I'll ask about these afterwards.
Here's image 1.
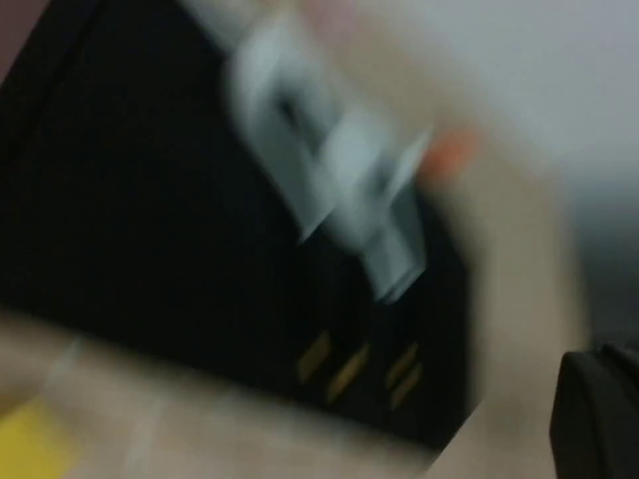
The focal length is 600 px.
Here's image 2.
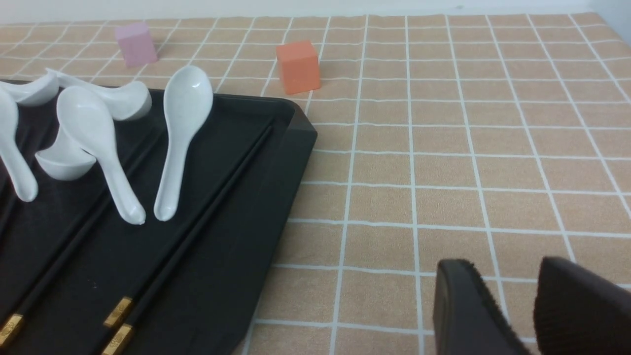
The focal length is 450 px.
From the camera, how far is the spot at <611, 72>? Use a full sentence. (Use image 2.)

The distance from the camera to the spot at <611, 72> is 44.5 cm.

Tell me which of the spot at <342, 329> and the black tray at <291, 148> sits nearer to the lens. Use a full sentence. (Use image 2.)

Between the spot at <342, 329> and the black tray at <291, 148>, the one more in the foreground is the spot at <342, 329>.

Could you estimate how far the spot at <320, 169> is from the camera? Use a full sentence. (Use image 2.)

Measured from the camera, the spot at <320, 169> is 37.1 cm away.

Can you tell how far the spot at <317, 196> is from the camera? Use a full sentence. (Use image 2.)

The distance from the camera to the spot at <317, 196> comes out to 34.6 cm.

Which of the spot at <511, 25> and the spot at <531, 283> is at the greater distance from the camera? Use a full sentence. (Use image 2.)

Between the spot at <511, 25> and the spot at <531, 283>, the object deeper in the scene is the spot at <511, 25>.

